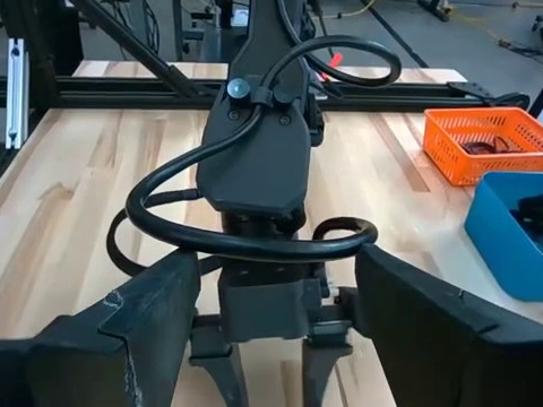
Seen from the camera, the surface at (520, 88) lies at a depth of 276 centimetres.
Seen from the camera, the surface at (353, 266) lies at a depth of 38 centimetres.
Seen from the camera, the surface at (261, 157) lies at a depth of 18 centimetres.
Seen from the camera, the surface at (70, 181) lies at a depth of 43 centimetres.
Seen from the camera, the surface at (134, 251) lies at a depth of 36 centimetres.
